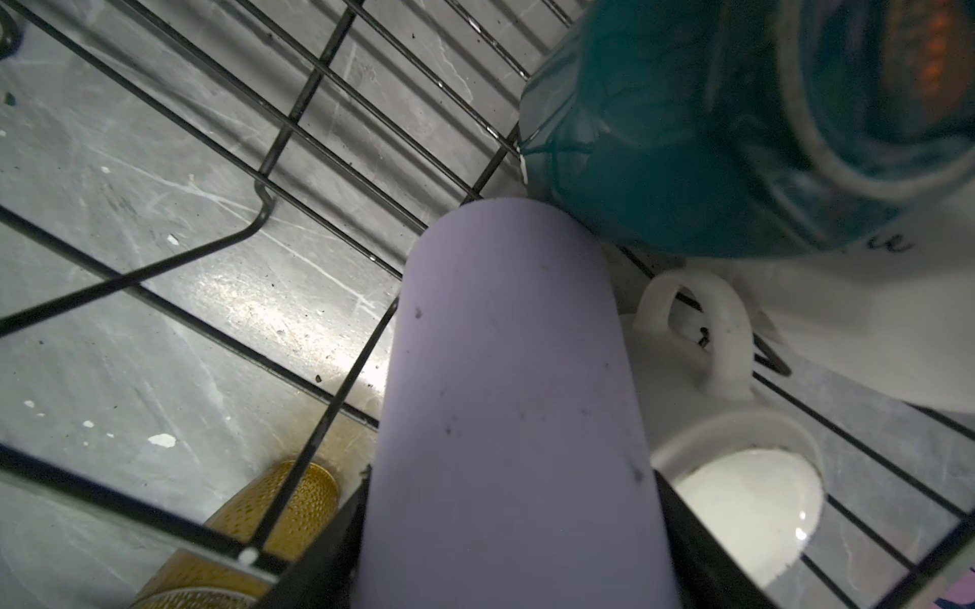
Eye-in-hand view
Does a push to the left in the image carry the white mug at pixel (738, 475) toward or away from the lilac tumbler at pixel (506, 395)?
Toward
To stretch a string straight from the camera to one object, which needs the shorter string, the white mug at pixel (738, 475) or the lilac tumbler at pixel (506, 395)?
The lilac tumbler
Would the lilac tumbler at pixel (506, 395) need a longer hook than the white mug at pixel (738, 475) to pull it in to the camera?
No
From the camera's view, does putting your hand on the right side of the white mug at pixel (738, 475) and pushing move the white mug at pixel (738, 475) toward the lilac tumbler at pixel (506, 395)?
Yes
